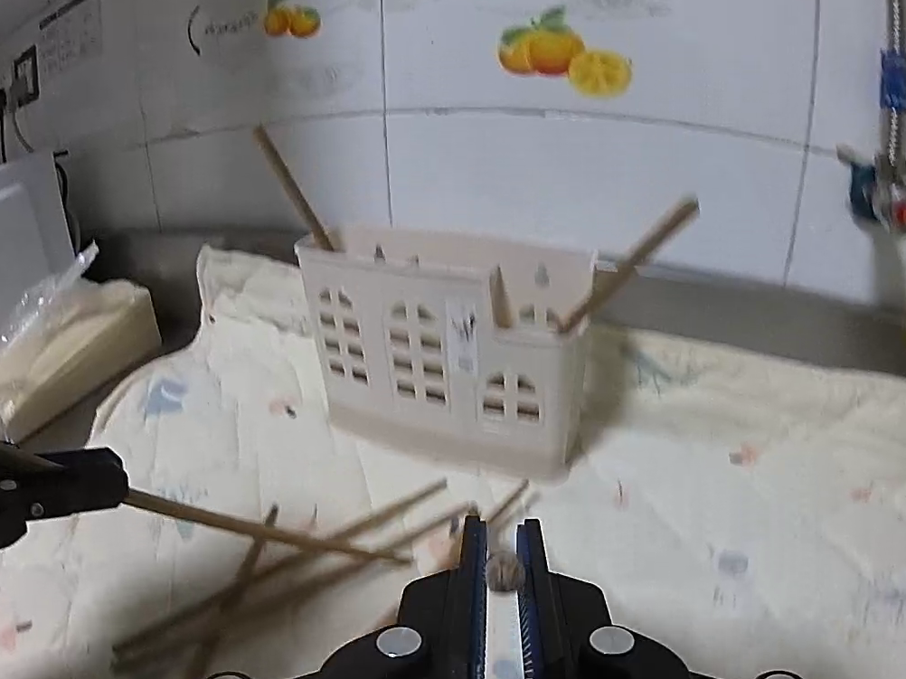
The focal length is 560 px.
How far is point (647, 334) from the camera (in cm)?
40.8
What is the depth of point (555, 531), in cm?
33.1
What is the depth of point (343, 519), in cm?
33.8
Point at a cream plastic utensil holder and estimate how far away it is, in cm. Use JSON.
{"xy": [442, 353], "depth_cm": 33.8}
